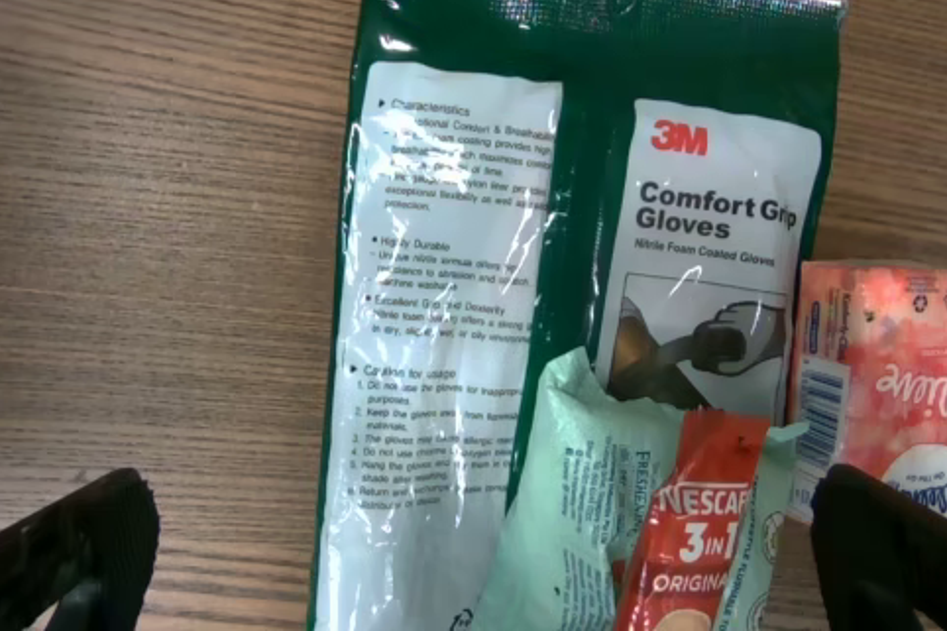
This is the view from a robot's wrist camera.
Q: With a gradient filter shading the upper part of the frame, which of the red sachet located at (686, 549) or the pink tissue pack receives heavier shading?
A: the pink tissue pack
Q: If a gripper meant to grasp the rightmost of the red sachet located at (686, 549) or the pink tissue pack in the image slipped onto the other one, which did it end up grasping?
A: the red sachet
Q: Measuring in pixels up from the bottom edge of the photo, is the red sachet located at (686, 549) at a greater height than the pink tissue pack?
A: no
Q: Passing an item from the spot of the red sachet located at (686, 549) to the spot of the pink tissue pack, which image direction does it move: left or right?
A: right
